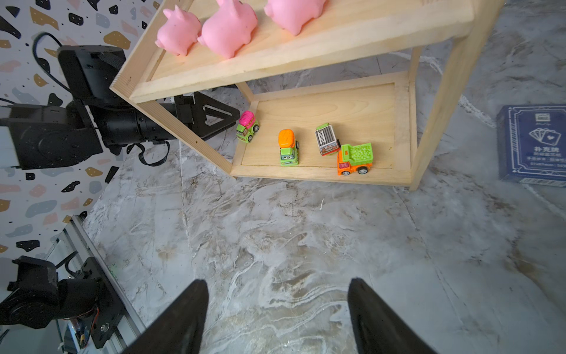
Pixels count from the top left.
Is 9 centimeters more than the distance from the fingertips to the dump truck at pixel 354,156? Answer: No.
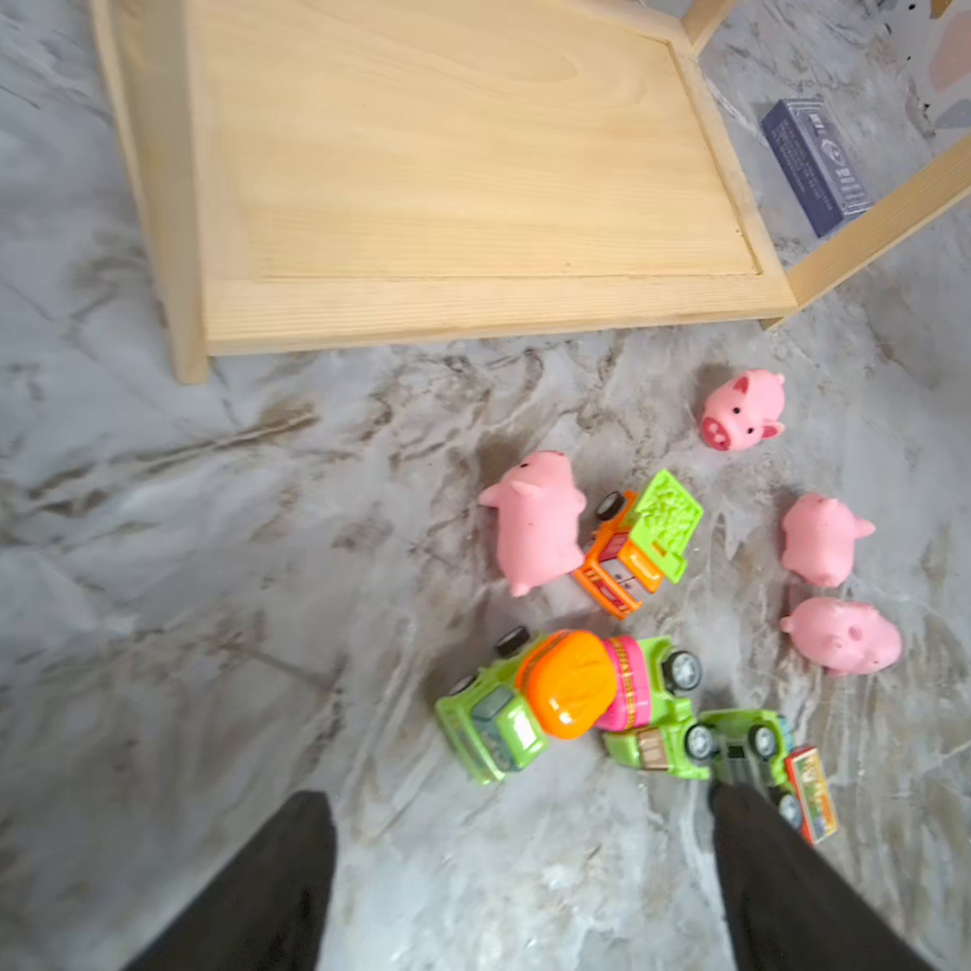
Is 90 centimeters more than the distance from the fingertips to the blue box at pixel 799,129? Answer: Yes.
